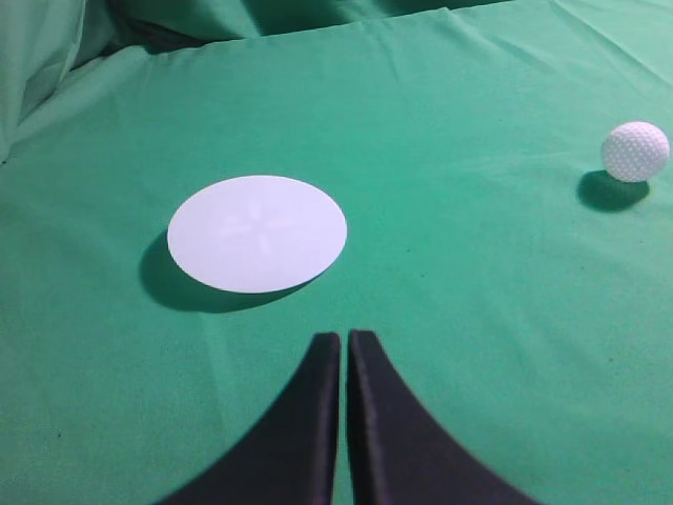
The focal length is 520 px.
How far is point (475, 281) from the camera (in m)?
0.301
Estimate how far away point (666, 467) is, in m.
0.212
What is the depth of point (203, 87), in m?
0.552
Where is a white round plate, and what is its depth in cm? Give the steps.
Position in the image: (258, 234)
Edge pixels: (167, 234), (347, 234)
Size in pixels = 347 - 167 = 180 px
Real size: about 11.7 cm
Distance = focal length * real size / size in pixels = 520 * 11.7 / 180 = 33.8 cm
